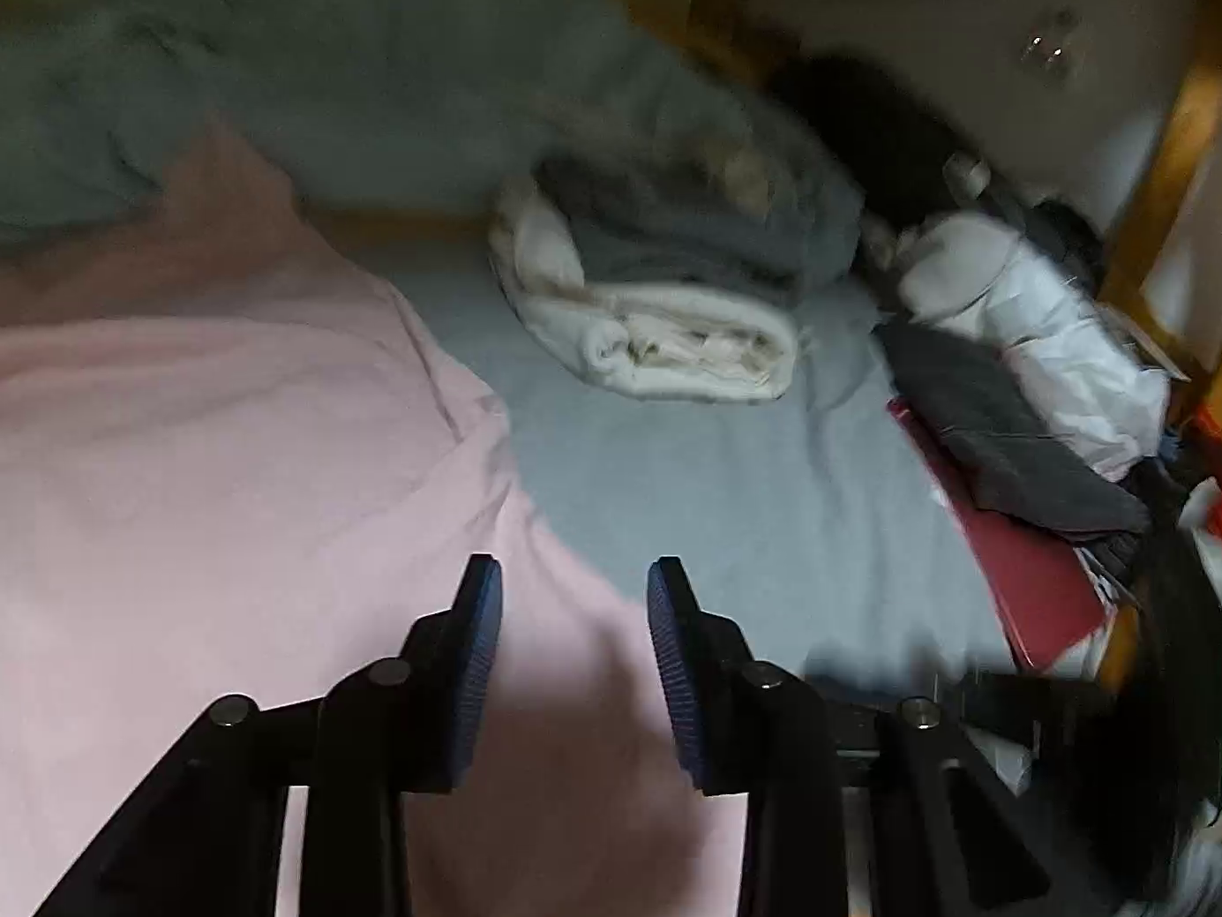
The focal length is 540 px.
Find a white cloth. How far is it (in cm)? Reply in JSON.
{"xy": [648, 341], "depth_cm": 30.9}
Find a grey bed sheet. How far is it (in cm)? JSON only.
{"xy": [809, 528], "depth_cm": 27.2}
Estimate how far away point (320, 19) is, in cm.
47.0
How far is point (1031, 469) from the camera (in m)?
0.318
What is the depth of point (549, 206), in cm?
33.8
